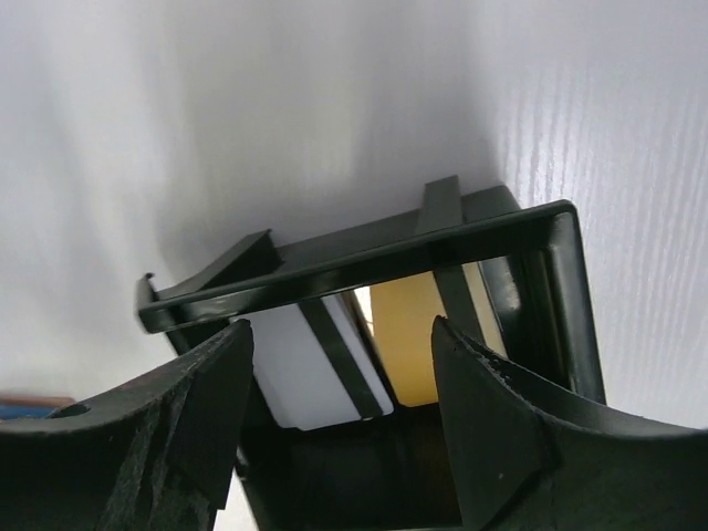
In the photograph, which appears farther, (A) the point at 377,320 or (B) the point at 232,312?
(A) the point at 377,320

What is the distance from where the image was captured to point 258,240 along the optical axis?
200 mm

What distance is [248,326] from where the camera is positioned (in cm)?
13.9

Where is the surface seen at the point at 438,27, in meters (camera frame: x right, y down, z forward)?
(0.033, -0.094, 0.166)

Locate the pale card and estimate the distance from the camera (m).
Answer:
(304, 376), 0.217 m

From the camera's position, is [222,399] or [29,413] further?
[29,413]

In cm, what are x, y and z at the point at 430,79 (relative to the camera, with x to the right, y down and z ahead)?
(3.1, -7.7, 17.4)

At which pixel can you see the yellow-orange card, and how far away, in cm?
(409,332), 19.7 cm

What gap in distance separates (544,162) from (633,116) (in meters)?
0.035

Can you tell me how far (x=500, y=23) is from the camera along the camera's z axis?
162 mm

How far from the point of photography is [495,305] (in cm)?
18.6

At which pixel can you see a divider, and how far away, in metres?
[332,337], 0.203 metres

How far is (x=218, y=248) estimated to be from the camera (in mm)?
222

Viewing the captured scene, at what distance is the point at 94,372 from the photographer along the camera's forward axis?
0.274m

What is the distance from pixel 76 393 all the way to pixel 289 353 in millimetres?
174

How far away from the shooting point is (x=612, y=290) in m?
0.193

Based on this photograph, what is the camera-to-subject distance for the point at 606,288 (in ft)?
0.634

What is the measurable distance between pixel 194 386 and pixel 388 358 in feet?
0.412

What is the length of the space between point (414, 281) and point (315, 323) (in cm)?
5.0

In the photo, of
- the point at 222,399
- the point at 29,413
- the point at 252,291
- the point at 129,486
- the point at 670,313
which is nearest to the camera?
the point at 129,486
